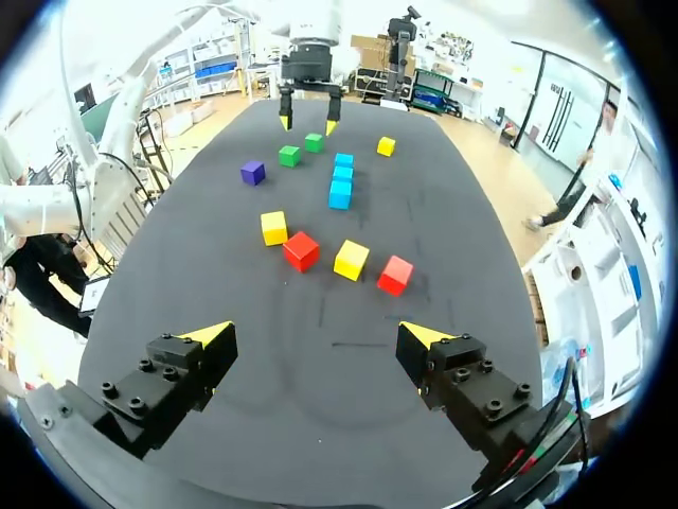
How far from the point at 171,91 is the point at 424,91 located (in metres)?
4.82

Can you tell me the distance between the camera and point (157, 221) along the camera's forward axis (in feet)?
1.02

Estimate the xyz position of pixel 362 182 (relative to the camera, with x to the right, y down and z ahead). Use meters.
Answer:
(0.068, -0.113, 0.380)

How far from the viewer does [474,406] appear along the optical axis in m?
0.04

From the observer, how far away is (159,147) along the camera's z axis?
3.807 feet

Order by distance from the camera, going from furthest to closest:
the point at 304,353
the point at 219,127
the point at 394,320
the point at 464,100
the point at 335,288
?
the point at 464,100 > the point at 219,127 > the point at 335,288 > the point at 394,320 > the point at 304,353

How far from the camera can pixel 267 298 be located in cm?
24.4

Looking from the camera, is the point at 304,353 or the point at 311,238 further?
the point at 311,238

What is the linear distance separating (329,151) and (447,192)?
0.846 feet

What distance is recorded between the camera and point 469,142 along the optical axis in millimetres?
2458

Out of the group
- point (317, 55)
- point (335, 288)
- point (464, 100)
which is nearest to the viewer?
point (335, 288)

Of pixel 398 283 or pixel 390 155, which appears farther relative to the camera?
pixel 390 155

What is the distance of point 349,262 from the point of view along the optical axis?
243 mm

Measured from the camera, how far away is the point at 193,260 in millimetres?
268

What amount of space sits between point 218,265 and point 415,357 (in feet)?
0.84

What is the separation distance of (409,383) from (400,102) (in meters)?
2.94

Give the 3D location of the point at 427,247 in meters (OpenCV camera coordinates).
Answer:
(0.149, 0.001, 0.300)

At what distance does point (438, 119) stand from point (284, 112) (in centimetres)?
367.3

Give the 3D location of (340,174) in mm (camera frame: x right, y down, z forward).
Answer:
(26, -115, 343)

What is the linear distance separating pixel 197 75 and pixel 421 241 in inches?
200.15

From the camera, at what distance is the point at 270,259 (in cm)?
27.7

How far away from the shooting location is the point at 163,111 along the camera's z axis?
297.6 centimetres
